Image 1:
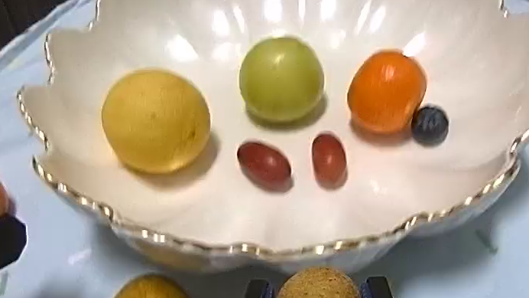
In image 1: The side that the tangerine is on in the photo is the right.
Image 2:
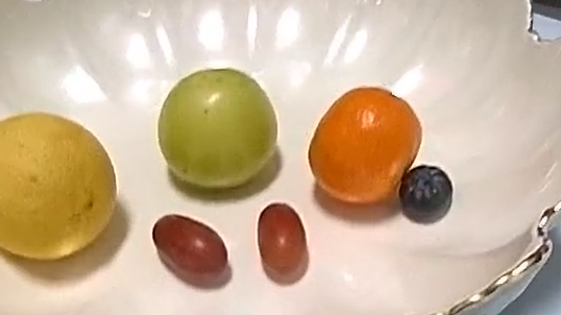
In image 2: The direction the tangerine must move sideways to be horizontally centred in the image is left.
